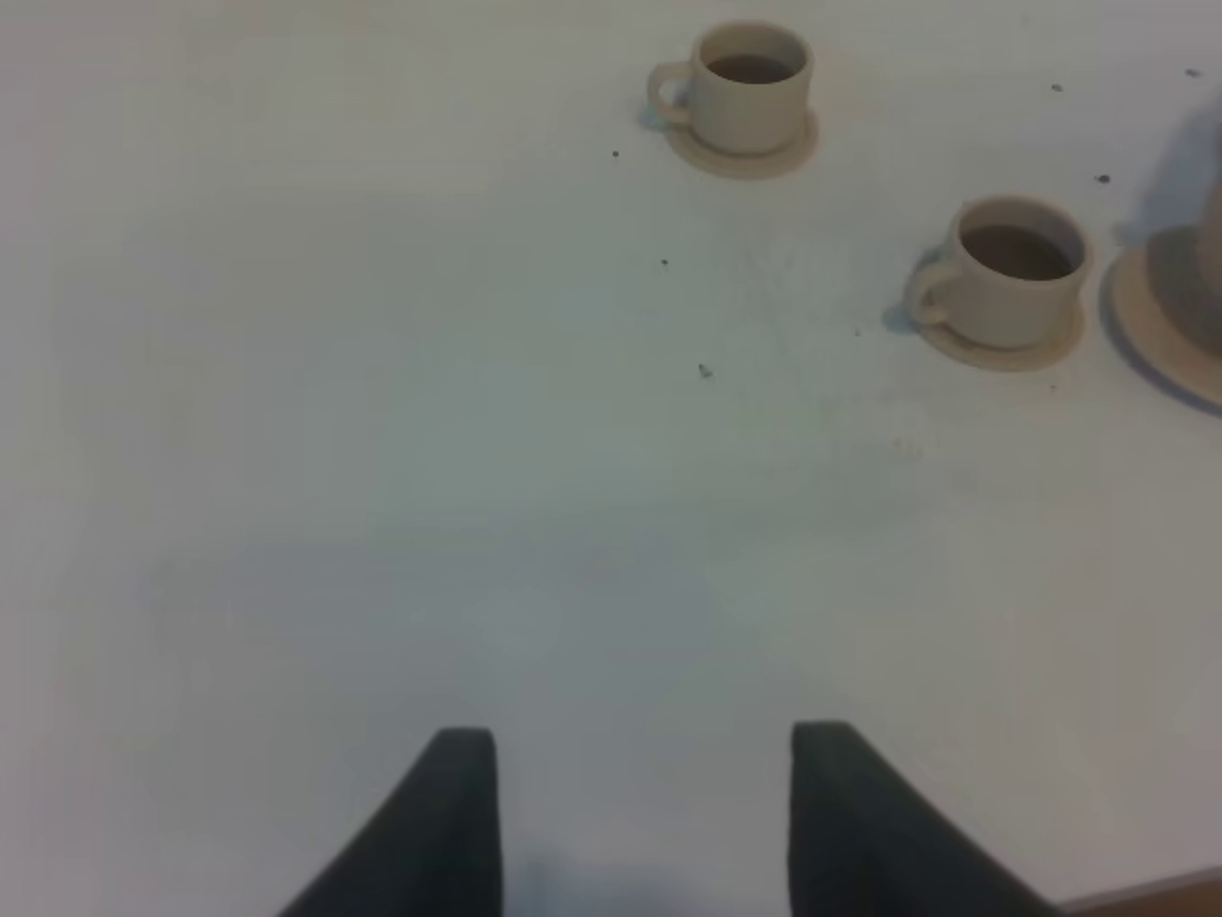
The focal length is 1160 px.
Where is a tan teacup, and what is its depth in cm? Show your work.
Pixel: (745, 75)
Endpoints: (651, 75), (806, 97)
Size in pixels = sqrt((806 - 651)^2 + (97 - 75)^2) = 157 px
Real size: about 7.6 cm
Depth = focal length * real size / size in pixels = 1160 * 7.6 / 157 = 56.2 cm
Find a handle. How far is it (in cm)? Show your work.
Pixel: (923, 306)
Endpoints: (921, 323), (940, 263)
Size in pixels = sqrt((940 - 921)^2 + (323 - 263)^2) = 63 px
Real size: about 2.5 cm
Depth = focal length * real size / size in pixels = 1160 * 2.5 / 63 = 46.0 cm
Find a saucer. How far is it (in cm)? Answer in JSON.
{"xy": [783, 161], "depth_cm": 55.8}
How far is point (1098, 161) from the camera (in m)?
0.56
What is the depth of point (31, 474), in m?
0.43
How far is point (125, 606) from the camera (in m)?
0.39
